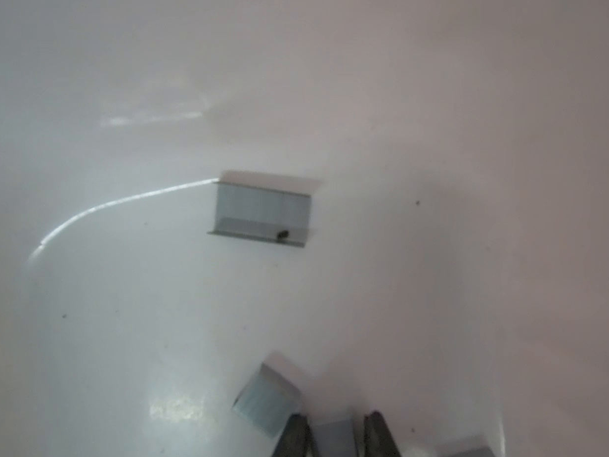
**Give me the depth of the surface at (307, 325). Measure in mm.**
Roughly 92 millimeters.

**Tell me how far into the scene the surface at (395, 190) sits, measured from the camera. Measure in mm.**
The surface at (395, 190) sits about 86 millimeters away.

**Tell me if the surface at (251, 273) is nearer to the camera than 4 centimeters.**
no

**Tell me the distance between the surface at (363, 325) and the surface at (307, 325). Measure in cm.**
About 1.6 centimeters, straight-line.

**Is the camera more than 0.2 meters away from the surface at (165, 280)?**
no

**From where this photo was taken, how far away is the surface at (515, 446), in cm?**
Around 8.9 centimeters.

